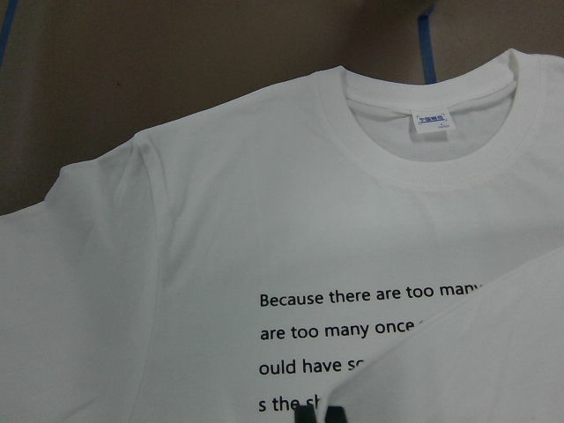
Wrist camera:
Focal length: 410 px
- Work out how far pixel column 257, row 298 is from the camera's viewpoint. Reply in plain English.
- Around 11.7 inches.
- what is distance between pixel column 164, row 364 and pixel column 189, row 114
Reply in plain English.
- 8.0 inches
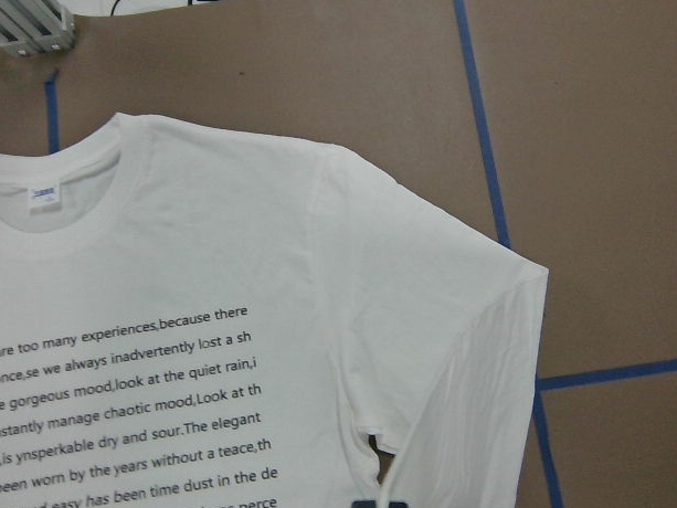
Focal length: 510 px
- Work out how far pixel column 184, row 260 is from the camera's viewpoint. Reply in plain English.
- Around 18.1 inches.
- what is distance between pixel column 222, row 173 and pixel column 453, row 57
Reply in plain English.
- 9.6 inches
